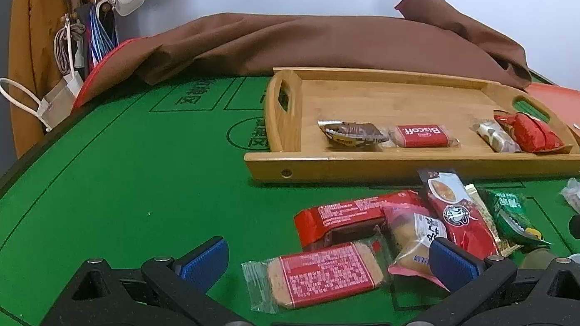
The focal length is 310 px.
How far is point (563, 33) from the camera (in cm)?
92.5
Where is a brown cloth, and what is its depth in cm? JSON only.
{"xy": [312, 39], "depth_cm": 47.9}
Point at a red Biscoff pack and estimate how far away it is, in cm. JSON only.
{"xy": [420, 136], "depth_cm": 29.2}
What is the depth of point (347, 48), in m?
0.48
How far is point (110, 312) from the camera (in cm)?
5.5
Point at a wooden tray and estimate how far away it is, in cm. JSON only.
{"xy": [374, 97], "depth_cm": 39.8}
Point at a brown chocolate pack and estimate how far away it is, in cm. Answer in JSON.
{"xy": [353, 135], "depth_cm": 26.3}
